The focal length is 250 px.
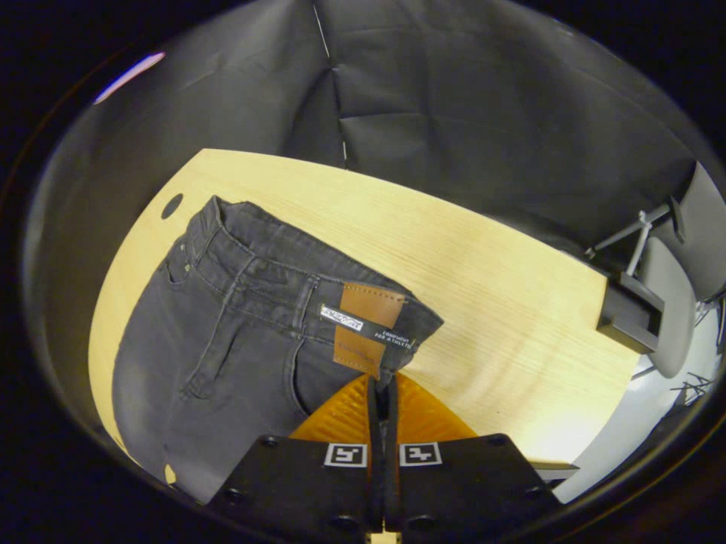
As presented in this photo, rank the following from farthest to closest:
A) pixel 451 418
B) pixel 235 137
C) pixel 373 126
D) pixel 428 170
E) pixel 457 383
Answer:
1. pixel 428 170
2. pixel 373 126
3. pixel 235 137
4. pixel 457 383
5. pixel 451 418

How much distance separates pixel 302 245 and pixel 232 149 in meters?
0.472

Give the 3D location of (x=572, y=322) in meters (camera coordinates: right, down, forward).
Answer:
(0.165, 0.045, 0.135)

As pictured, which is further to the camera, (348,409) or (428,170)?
(428,170)

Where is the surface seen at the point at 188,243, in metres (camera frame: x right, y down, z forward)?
(-0.196, -0.037, 0.218)

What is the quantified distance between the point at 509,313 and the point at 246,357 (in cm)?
20.2

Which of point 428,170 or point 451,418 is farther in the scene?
point 428,170

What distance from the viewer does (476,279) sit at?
0.544ft

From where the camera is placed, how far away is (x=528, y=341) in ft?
0.455

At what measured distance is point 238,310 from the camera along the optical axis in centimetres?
17.8

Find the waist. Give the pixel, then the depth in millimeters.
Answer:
(289, 279), 179 millimeters

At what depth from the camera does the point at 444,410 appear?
3.59 inches

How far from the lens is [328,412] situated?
0.095 meters

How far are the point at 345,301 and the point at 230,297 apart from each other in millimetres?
103

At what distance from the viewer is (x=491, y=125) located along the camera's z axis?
0.492 metres

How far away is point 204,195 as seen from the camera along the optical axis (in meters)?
0.282

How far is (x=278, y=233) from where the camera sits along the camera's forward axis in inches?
7.88

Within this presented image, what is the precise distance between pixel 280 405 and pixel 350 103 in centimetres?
78.4
